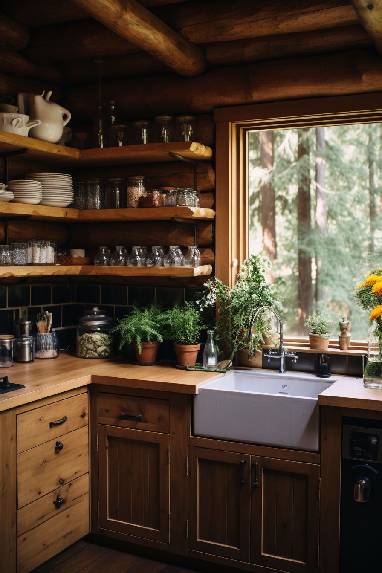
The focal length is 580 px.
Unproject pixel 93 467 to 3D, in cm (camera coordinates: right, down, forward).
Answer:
(-53, 98, 315)

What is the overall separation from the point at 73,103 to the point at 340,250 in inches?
77.6

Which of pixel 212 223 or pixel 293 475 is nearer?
pixel 293 475

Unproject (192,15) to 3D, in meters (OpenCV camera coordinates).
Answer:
(0.01, -1.47, 3.16)

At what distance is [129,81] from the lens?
3.65 metres

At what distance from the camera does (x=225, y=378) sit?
3172mm

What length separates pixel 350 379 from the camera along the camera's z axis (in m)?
3.04

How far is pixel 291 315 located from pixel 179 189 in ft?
3.25

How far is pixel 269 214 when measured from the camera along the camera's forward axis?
353 centimetres

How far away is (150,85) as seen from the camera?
141 inches

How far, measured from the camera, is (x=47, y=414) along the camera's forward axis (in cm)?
281

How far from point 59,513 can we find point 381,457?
5.19 feet

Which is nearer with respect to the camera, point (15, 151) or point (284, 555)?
point (284, 555)

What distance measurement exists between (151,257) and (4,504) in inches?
59.8

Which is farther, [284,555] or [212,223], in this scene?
[212,223]

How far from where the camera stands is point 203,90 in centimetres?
342

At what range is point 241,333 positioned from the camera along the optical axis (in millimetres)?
3379

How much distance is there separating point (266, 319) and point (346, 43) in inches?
60.8

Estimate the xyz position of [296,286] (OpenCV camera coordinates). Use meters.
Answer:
(0.62, 0.00, 3.42)

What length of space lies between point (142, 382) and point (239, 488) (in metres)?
0.70

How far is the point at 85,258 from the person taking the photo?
3660 mm
